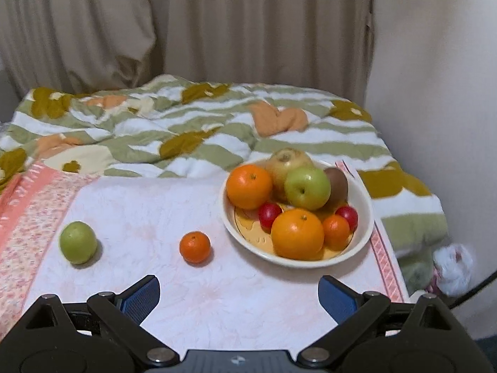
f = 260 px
**How wide do my fingers need to spread to hold the shiny green apple at [306, 184]? A rough figure will do.**
about 0.05 meters

**Quick one: depth of the round white ceramic bowl? A rough figure will do.**
about 0.34 meters

**For this image, determine the depth of the shiny green apple at [306, 184]. A rough figure will do.**
about 0.28 meters

